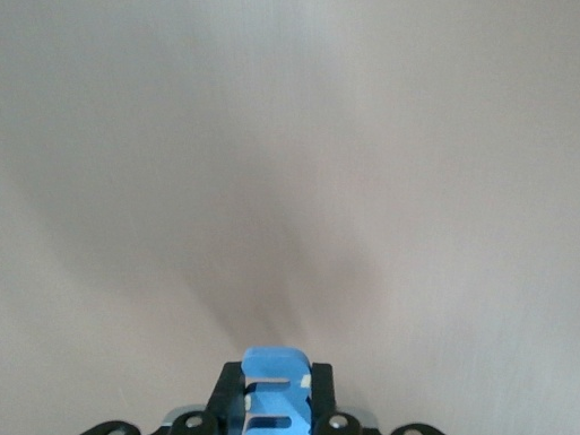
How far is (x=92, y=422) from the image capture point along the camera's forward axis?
8.38 inches

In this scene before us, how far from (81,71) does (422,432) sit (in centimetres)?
20.2

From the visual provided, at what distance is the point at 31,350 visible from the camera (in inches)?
8.46

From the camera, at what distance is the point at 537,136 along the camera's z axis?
7.18 inches

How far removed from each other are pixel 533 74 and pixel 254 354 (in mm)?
159

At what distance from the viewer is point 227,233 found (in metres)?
0.20

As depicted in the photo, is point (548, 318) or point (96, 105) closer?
point (548, 318)

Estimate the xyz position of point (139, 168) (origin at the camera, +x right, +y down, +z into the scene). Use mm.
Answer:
(-69, -22, 204)

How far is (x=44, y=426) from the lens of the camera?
21.6 cm

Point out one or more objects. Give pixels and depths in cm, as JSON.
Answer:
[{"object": "blue letter", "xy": [276, 412], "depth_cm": 13.8}]

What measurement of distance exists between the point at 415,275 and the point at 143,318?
0.13 m

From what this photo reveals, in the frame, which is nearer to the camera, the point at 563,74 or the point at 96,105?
the point at 563,74

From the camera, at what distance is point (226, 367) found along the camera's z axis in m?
0.16

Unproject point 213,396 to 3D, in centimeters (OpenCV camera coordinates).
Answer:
(-2.4, 5.6, 13.6)

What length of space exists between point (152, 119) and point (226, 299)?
0.09m

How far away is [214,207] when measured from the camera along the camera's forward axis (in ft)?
0.66

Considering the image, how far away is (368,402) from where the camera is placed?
19.6 centimetres
